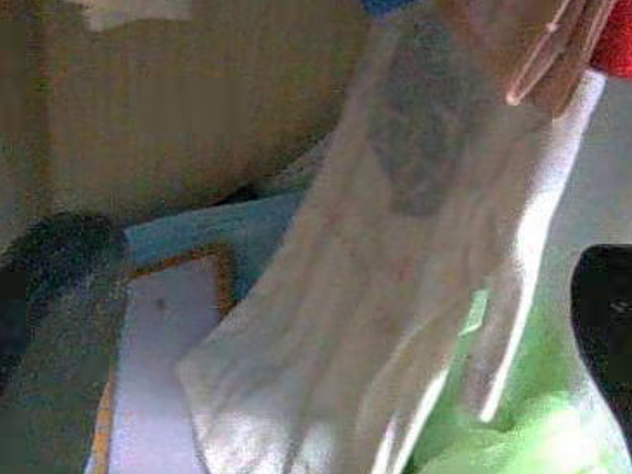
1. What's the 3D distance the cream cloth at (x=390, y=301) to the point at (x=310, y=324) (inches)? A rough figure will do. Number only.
4
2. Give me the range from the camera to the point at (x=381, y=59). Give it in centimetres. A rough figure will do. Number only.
47
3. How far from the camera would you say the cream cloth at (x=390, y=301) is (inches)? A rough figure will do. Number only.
18
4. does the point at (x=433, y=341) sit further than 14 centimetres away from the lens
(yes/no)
yes
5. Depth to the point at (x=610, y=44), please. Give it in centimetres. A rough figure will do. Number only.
15
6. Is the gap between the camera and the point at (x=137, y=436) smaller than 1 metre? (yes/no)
yes
